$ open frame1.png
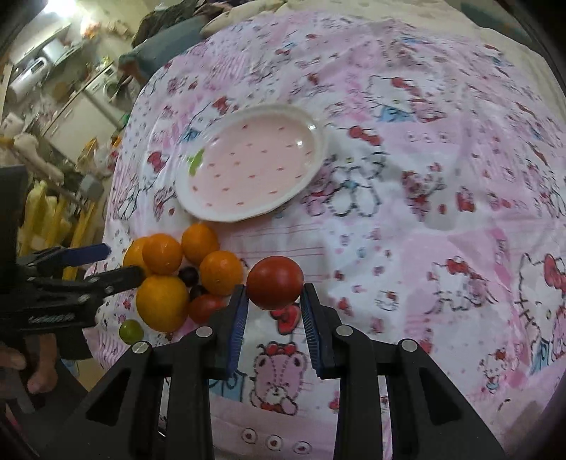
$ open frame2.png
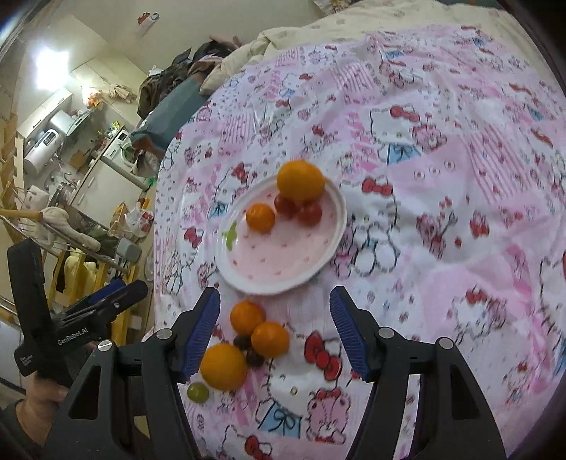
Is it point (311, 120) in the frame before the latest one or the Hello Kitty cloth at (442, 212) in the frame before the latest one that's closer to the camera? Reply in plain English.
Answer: Weighing point (311, 120) in the frame before the latest one against the Hello Kitty cloth at (442, 212) in the frame before the latest one for camera distance, the nearer is the Hello Kitty cloth at (442, 212) in the frame before the latest one.
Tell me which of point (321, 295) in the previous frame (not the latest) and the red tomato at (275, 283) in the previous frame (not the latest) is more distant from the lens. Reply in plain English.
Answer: Between point (321, 295) in the previous frame (not the latest) and the red tomato at (275, 283) in the previous frame (not the latest), the one lying at greater depth is point (321, 295) in the previous frame (not the latest).
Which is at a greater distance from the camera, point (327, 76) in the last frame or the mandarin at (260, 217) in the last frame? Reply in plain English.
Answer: Between point (327, 76) in the last frame and the mandarin at (260, 217) in the last frame, the object deeper in the scene is point (327, 76) in the last frame.
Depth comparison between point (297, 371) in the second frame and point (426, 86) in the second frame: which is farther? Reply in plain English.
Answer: Comparing point (426, 86) in the second frame and point (297, 371) in the second frame, the more distant object is point (426, 86) in the second frame.
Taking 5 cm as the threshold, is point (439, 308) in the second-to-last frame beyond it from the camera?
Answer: Yes
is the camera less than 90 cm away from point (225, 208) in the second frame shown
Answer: Yes
